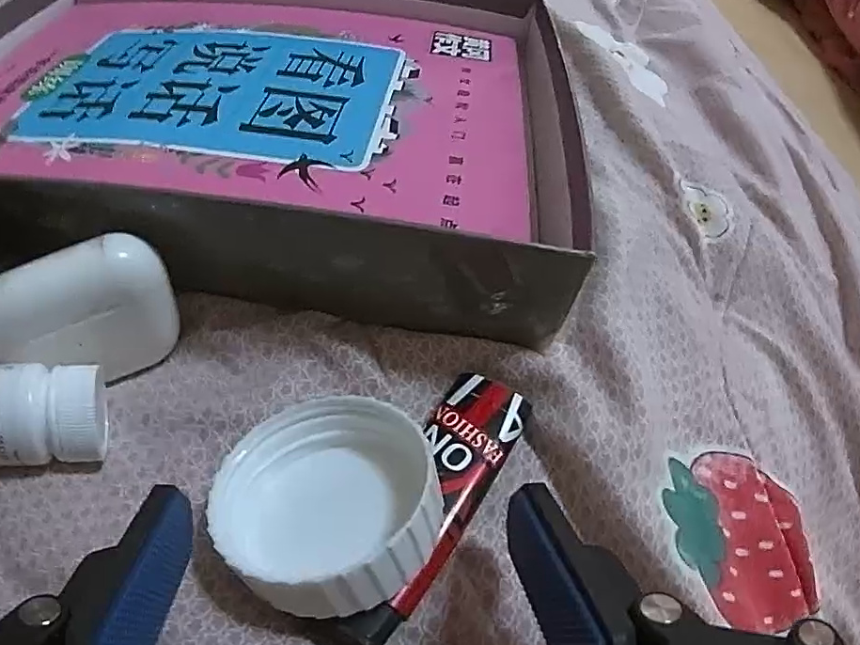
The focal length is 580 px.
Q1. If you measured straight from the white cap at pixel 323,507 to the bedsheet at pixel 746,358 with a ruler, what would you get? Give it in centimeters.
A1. 16.0

